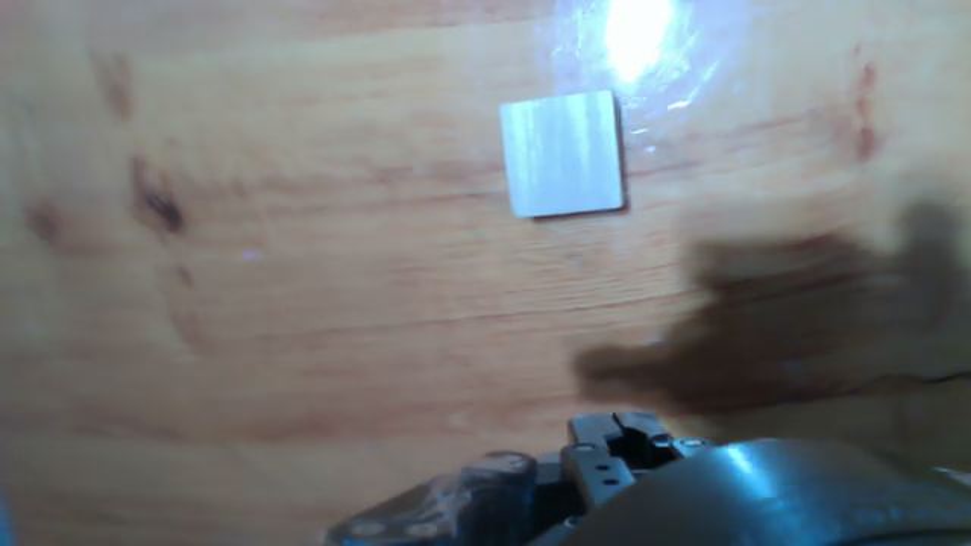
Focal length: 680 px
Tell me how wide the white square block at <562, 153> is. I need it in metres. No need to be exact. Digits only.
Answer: 0.06
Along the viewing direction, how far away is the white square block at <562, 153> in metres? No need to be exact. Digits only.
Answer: 0.35
